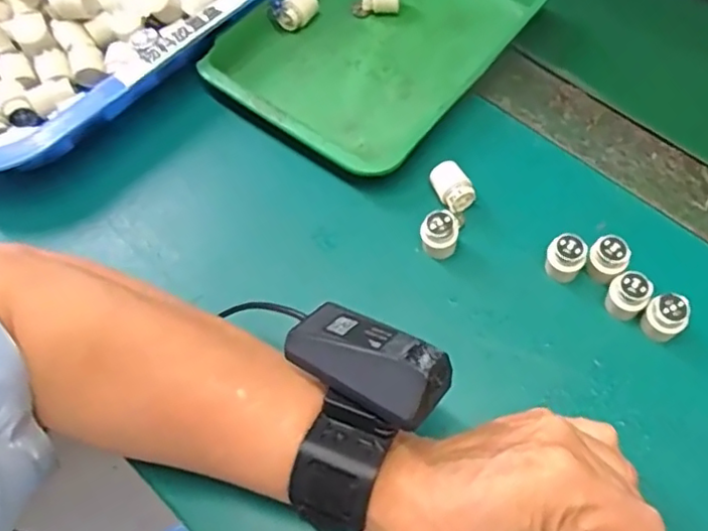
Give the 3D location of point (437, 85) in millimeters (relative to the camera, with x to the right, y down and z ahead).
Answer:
(59, -125, 412)

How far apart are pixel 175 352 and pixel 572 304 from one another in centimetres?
21.0

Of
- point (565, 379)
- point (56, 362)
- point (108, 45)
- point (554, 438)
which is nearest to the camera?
point (554, 438)

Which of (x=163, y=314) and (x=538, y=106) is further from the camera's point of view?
(x=538, y=106)

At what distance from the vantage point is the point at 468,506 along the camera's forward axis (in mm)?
235

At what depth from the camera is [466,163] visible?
38.4 cm

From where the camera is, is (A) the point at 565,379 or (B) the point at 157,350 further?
(A) the point at 565,379

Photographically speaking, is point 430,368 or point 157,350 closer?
point 430,368

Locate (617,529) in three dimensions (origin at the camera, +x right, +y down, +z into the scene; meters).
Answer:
(0.099, 0.098, 0.218)

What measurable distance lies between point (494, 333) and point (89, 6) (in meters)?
0.352

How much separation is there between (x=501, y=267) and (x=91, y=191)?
265mm

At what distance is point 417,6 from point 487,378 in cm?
28.7

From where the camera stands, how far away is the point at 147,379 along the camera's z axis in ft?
0.900

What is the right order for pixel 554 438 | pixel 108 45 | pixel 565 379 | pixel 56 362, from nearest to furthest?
1. pixel 554 438
2. pixel 56 362
3. pixel 565 379
4. pixel 108 45

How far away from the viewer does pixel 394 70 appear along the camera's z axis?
425 mm

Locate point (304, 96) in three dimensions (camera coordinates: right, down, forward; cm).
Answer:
(-3.1, -11.7, 42.5)

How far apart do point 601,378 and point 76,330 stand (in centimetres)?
25.4

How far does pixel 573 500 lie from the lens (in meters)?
0.218

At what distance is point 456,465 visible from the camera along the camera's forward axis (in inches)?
9.85

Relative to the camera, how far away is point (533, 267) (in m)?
0.348

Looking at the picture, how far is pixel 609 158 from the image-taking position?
14.77 inches

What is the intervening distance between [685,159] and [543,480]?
25.7 centimetres

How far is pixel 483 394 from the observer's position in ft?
1.065
